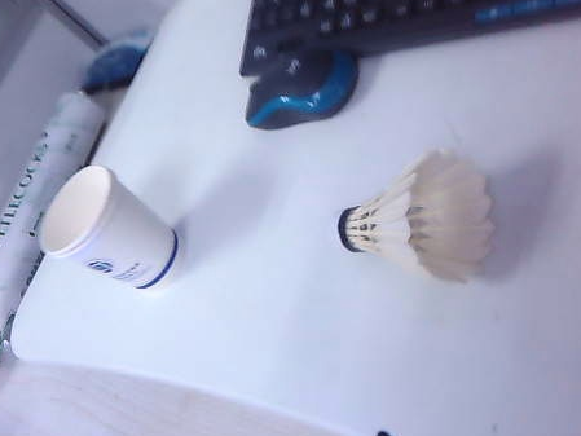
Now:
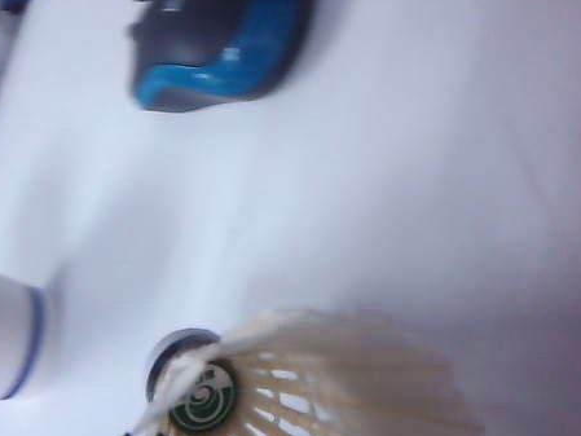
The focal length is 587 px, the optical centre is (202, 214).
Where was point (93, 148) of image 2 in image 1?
[202, 156]
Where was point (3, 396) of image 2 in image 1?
[144, 285]
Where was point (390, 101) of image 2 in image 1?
[395, 116]
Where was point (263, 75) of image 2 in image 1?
[332, 107]
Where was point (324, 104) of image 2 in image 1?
[362, 120]
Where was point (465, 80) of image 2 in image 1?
[429, 106]
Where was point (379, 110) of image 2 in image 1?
[391, 120]
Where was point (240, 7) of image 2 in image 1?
[326, 73]
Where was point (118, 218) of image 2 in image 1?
[227, 188]
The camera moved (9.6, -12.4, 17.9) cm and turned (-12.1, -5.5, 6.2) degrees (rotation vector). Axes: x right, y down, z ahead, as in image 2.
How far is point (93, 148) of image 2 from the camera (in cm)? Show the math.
Match in image 1: (202, 156)
Lens distortion: small
Without the rotation = (202, 156) rotated by (12.1, 5.5, -6.2) degrees = (246, 23)
Shift in x = 246 - 93 = 153 px
Pixels from centre = 246 - 202 = 44 px
Depth = (focal length · move right - pixels from centre · move ahead) / shift = (587 · 9.6 - 44 · 17.9) / 153 = (5635.2 - 787.6) / 153 = 4847.6 / 153 = 31.7 cm
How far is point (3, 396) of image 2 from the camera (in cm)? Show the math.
Match in image 1: (144, 285)
Lens distortion: small
Without the rotation = (144, 285) rotated by (12.1, 5.5, -6.2) degrees = (202, 163)
Shift in y = 163 - 396 = -233 px
Pixels from centre = 163 - 214 = -51 px
Depth = (focal length · move down - pixels from centre · move ahead) / shift = (587 · (-12.4) - (-51) · 17.9) / (-233) = (-7278.8 - (-912.9)) / (-233) = -6365.9 / (-233) = 27.3 cm
